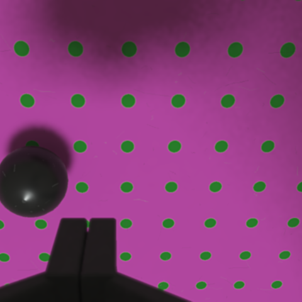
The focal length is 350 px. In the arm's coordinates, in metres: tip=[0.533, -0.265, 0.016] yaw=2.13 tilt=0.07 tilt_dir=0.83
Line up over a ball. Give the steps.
Ball: at (31, 181)
Going straight down, the gripper lands at: (100, 121)
Gap right in the image ≈ -0.036 m
Gap up in the image ≈ -0.020 m
Image right, in the arm's axes = (cos(yaw), sin(yaw)) = (cos(2.13), sin(2.13)) = (-0.531, 0.848)
Image up, in the arm's axes = (-sin(yaw), cos(yaw)) = (-0.848, -0.531)
Move = gap right × image right + gap up × image up = -0.036 × (-0.531, 0.848) + (-0.020) × (-0.848, -0.531) = (0.036, -0.020) m
Goal = tip + move = (0.533, -0.265) + (0.036, -0.020) = (0.569, -0.285) m
Distance to move = √(0.036² + (-0.020)²) = 0.041 m
Lined up to begin with (within 0.02 m)? 0.041 ≥ 0.02, so no
